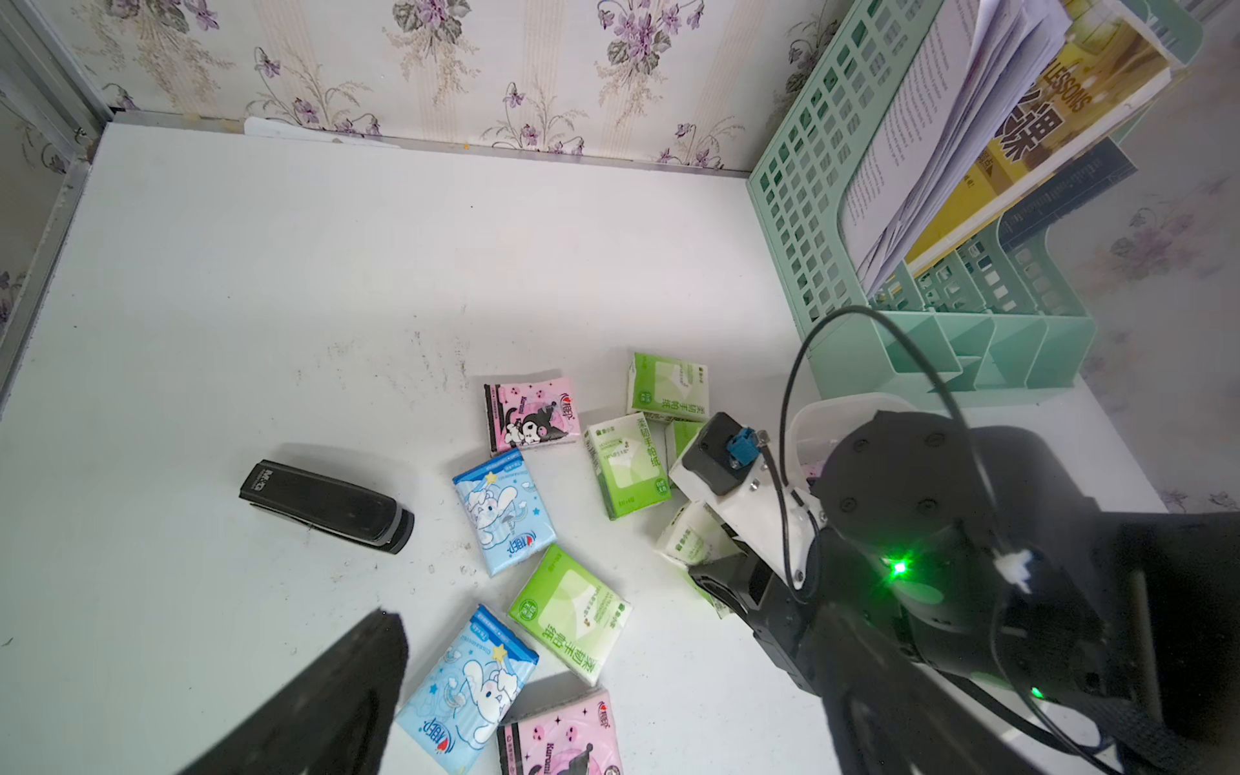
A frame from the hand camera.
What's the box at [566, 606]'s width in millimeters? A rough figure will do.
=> 71
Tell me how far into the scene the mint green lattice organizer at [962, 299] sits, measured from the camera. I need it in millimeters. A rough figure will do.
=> 484
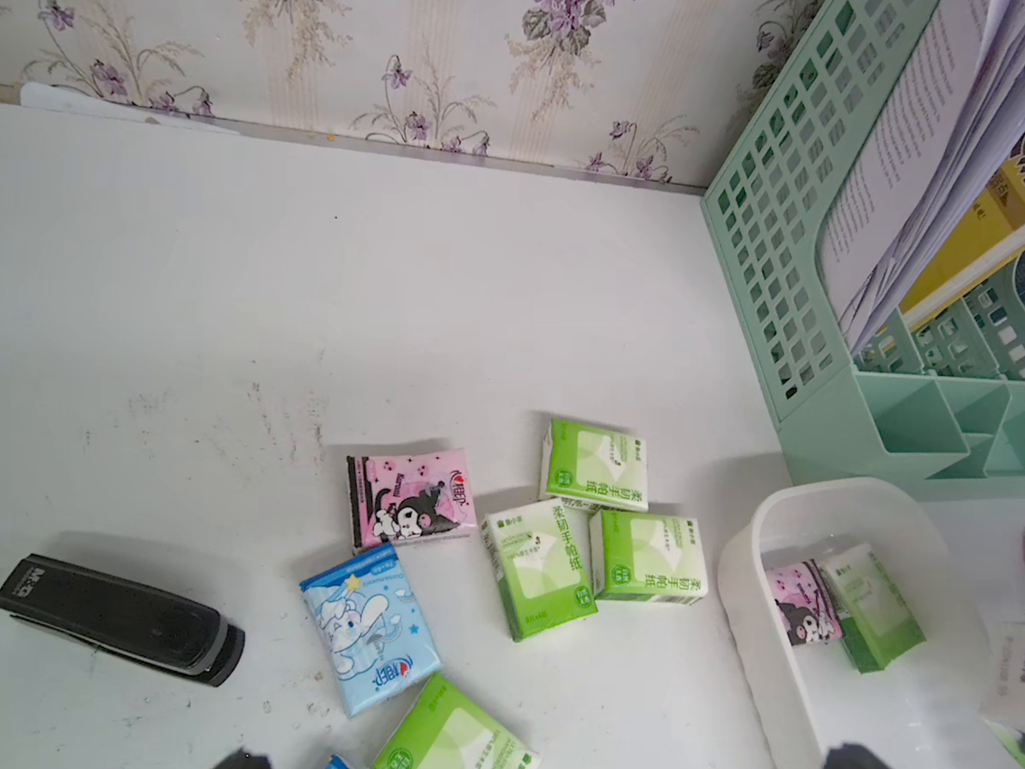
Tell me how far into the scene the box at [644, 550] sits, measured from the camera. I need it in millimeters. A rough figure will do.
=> 381
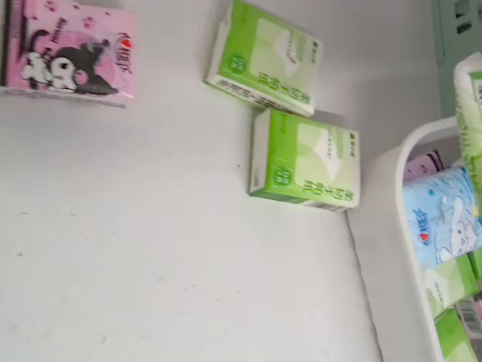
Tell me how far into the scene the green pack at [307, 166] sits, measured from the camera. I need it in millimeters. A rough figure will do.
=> 313
